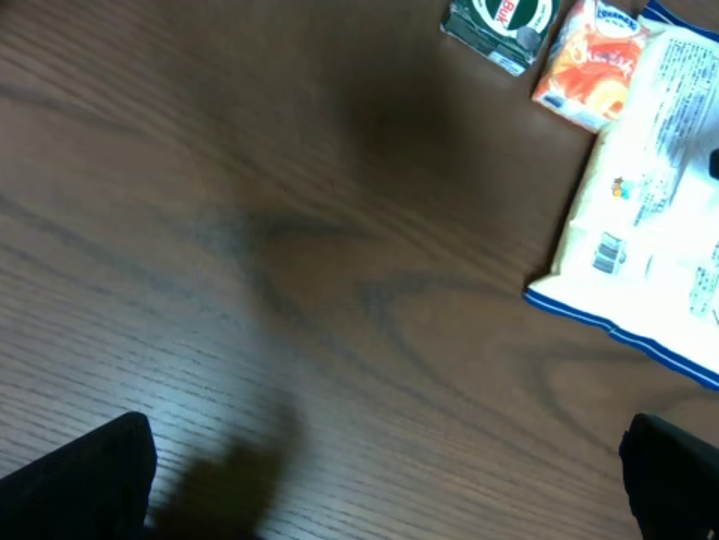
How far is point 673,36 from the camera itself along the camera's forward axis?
30.3 centimetres

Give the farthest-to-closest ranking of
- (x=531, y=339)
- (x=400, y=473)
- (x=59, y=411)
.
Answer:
(x=531, y=339) > (x=400, y=473) > (x=59, y=411)

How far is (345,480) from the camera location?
27.8 centimetres

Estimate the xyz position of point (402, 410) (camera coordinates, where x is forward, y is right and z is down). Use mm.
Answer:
(287, 26, 83)

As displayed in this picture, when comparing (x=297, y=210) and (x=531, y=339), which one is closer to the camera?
(x=297, y=210)

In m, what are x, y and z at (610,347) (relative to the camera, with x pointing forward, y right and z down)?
(0.319, 0.170, 0.052)

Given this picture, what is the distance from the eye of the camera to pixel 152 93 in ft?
0.885

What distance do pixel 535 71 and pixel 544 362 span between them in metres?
0.191

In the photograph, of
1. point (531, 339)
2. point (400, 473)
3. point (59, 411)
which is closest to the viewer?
point (59, 411)

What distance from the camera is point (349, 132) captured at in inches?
11.45

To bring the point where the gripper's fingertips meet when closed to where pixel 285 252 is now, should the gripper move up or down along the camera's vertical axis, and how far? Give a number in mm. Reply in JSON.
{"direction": "up", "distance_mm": 44}

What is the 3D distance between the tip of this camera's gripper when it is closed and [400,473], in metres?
0.209

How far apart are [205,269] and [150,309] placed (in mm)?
35

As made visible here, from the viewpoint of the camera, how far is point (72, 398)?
0.829 feet

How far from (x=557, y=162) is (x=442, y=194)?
0.286 feet

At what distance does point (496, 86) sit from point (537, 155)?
0.052 metres

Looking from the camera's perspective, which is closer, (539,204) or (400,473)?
(400,473)

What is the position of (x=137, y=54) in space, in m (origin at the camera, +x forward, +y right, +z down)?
(0.270, -0.121, -0.117)

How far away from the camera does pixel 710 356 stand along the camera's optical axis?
28.9 cm

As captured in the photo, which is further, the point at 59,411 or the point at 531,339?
the point at 531,339

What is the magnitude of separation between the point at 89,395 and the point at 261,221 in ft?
0.413

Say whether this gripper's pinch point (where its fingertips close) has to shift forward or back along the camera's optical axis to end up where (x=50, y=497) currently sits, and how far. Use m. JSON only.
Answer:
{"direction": "back", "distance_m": 0.023}

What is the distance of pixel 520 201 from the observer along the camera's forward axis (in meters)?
0.312

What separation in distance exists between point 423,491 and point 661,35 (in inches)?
12.81

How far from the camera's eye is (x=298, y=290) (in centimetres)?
27.9

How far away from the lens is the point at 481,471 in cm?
29.5

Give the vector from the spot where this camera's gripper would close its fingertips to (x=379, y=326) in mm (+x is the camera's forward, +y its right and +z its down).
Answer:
(192, 8, -1)
